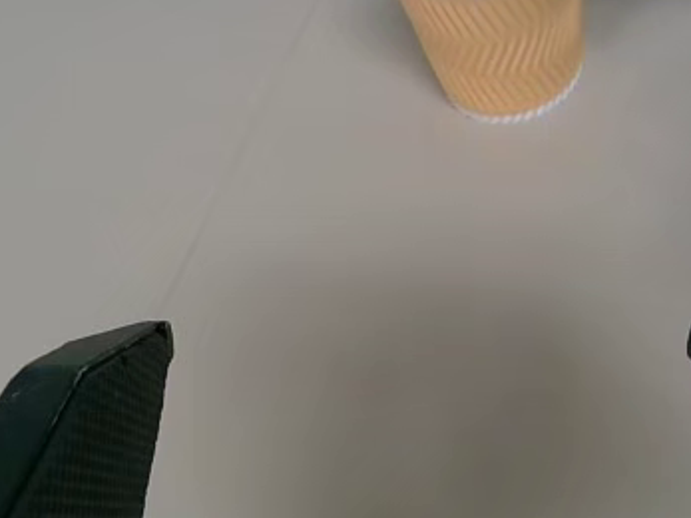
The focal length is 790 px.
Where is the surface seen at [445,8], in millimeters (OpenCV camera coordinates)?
(32, -81, 258)

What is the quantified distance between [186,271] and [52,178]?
0.114m

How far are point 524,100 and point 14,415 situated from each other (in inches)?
10.12

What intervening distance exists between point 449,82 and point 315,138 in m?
0.067

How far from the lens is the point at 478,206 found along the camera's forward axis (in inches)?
11.52

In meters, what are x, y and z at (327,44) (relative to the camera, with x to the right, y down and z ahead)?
(-0.008, -0.099, 0.368)

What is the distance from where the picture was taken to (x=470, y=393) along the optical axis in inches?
9.83

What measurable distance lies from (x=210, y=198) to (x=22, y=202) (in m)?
0.113

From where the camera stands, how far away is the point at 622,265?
0.844 ft

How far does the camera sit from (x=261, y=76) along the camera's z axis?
0.374 m

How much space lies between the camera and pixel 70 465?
7.0 centimetres

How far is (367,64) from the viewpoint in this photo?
352mm

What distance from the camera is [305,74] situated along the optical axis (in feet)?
1.191

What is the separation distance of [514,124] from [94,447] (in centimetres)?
25.8

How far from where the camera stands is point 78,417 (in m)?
0.072

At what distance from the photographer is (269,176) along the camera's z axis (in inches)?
13.34

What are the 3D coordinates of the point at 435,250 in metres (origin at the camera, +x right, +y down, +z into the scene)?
(0.033, -0.003, 0.289)

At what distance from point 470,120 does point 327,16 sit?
0.105 m
